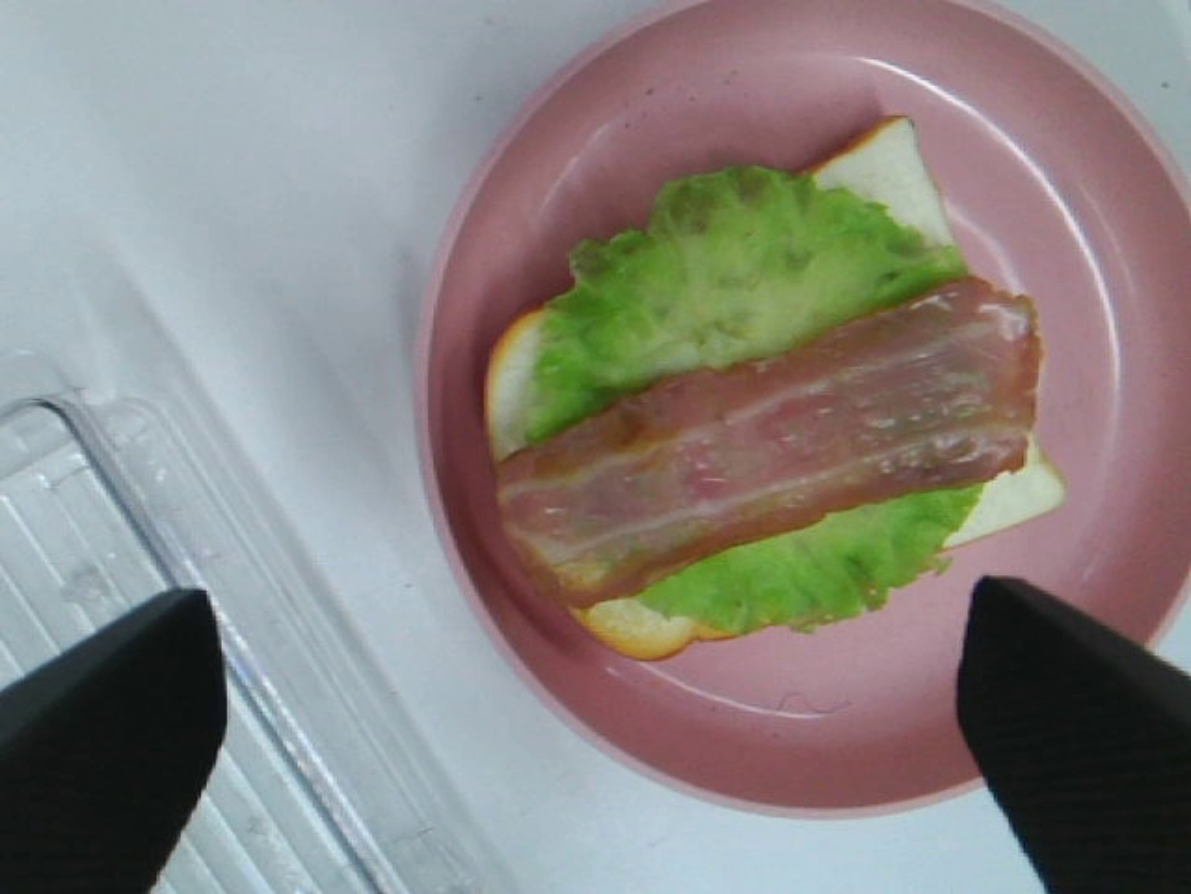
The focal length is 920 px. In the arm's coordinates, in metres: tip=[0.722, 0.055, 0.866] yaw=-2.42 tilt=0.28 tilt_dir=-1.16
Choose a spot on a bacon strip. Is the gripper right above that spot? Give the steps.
Bacon strip: pixel (773, 457)
Spot straight below the gripper: (548, 505)
Gap right in the image: about 0.052 m
Gap up in the image: about 0.012 m
Image right, in the arm's axes = (cos(yaw), sin(yaw)) = (cos(-2.42), sin(-2.42)) = (-0.751, -0.661)
Image up, in the arm's axes = (-sin(yaw), cos(yaw)) = (0.661, -0.751)
Move = gap right * image right + gap up * image up = 0.052 * (-0.751, -0.661) + 0.012 * (0.661, -0.751) = (-0.031, -0.043) m
New position = tip + move = (0.722, 0.055) + (-0.031, -0.043) = (0.691, 0.012) m
Distance to move = sqrt((-0.031)^2 + (-0.043)^2) = 0.053 m
Lined up (within 0.02 m)? 0.053 >= 0.02, so no
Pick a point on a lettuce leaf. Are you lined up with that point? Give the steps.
Lettuce leaf: pixel (745, 261)
Spot straight below the gripper: (548, 505)
Gap right in the image: about 0.048 m
Gap up in the image: about 0.058 m
Image right, in the arm's axes = (cos(yaw), sin(yaw)) = (cos(-2.42), sin(-2.42)) = (-0.751, -0.661)
Image up, in the arm's axes = (-sin(yaw), cos(yaw)) = (0.661, -0.751)
Move = gap right * image right + gap up * image up = 0.048 * (-0.751, -0.661) + 0.058 * (0.661, -0.751) = (0.002, -0.075) m
New position = tip + move = (0.722, 0.055) + (0.002, -0.075) = (0.724, -0.020) m
Distance to move = sqrt(0.002^2 + (-0.075)^2) = 0.075 m
Lined up (within 0.02 m)? 0.075 >= 0.02, so no
